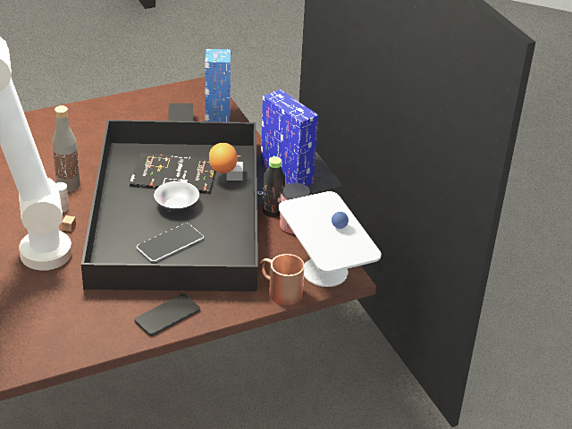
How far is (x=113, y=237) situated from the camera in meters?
2.713

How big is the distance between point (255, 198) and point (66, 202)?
1.548 ft

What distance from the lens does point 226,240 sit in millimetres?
2720

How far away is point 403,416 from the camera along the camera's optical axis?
3.118 m

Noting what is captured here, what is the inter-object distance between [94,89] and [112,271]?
2.008 meters

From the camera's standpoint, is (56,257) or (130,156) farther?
(130,156)

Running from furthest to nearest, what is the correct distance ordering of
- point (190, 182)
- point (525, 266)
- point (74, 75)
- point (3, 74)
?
point (74, 75) > point (525, 266) > point (190, 182) > point (3, 74)

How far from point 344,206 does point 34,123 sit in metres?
0.982

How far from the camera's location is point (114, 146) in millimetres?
3020

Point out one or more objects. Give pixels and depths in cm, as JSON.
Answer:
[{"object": "ball", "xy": [340, 220], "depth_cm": 254.2}]

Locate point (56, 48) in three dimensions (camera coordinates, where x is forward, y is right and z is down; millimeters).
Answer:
(4650, -957, -692)

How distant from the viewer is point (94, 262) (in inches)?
103.78

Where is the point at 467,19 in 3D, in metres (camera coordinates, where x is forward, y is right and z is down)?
(2.546, 0.416, -0.446)

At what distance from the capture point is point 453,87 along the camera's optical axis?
2671mm

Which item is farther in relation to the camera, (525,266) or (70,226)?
(525,266)

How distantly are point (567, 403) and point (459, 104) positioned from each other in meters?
1.033

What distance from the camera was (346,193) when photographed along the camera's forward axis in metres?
3.385

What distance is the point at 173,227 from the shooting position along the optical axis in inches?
108.38
